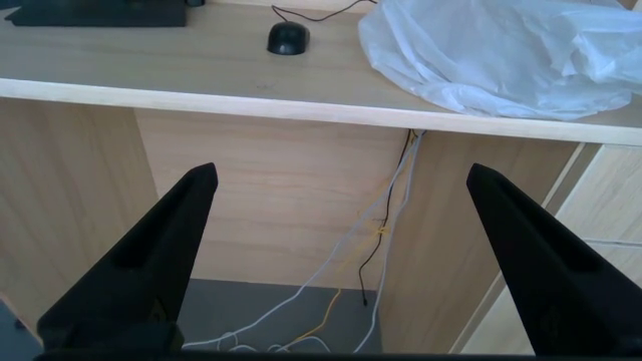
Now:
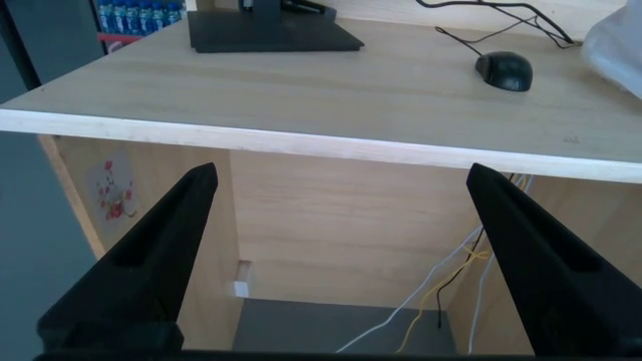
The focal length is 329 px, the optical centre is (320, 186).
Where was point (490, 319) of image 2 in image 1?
[396, 294]
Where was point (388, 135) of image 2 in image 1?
[98, 83]
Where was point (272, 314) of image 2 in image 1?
[206, 291]
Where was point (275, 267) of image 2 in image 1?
[204, 245]
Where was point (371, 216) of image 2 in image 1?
[281, 194]
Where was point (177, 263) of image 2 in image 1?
on the gripper
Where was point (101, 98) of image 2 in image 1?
out of view
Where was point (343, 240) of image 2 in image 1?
[261, 218]
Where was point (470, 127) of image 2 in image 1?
[185, 78]
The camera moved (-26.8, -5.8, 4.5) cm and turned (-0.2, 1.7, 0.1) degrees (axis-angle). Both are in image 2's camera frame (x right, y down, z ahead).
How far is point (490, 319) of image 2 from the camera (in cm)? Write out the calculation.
Match in image 1: (396, 294)
Lens distortion: small
Corrected for the turn = (396, 294) rotated by (0.2, -1.7, -0.1) degrees = (386, 292)
Shift in x = 386 − 490 = -104 px
Pixels from centre = 386 − 320 = 66 px
Depth = (focal length × move right − pixels from centre × move ahead) / shift = (329 × (-26.8) − 66 × 4.5) / (-104) = (-8817.2 − 297) / (-104) = -9114.2 / (-104) = 87.6 cm
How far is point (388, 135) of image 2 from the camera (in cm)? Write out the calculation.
Match in image 1: (98, 83)
Lens distortion: small
Corrected for the turn = (98, 83) rotated by (0.2, -1.7, -0.1) degrees = (83, 80)
Shift in x = 83 − 388 = -305 px
Pixels from centre = 83 − 320 = -237 px
Depth = (focal length × move right − pixels from centre × move ahead) / shift = (329 × (-26.8) − (-237) × 4.5) / (-305) = (-8817.2 − (-1066.5)) / (-305) = -7750.7 / (-305) = 25.4 cm
